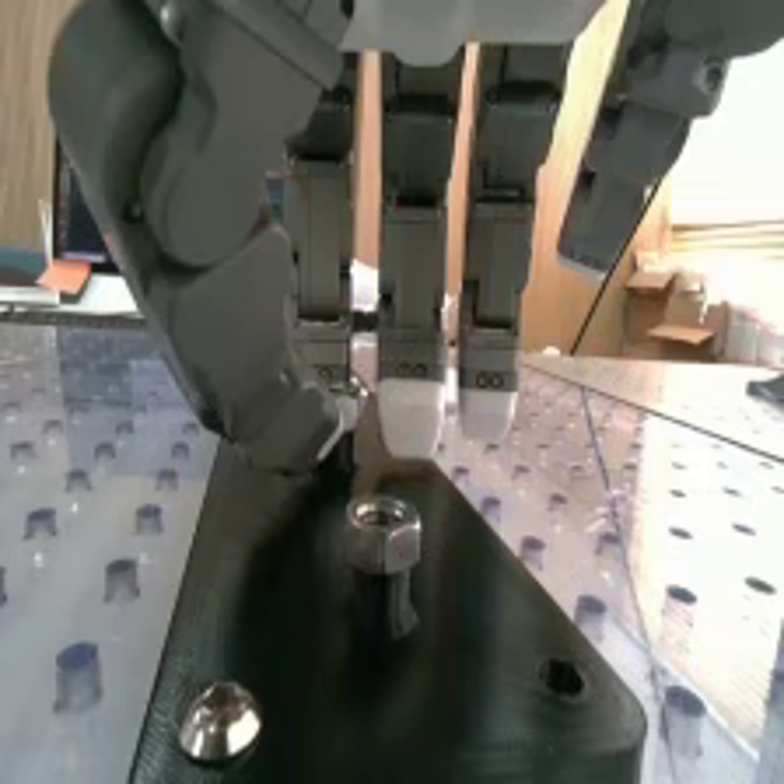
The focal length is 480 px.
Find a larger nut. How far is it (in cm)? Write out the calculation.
Pixel: (386, 533)
Edges: (383, 498), (383, 575)
Size in pixels = 575 - 498 = 77 px
Physical size ~ 1.2 cm
Distance = focal length * physical size / size in pixels = 480 * 1.2 / 77 = 7.5 cm
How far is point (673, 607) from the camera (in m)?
0.108
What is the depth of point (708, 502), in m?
0.168
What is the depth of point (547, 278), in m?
3.041
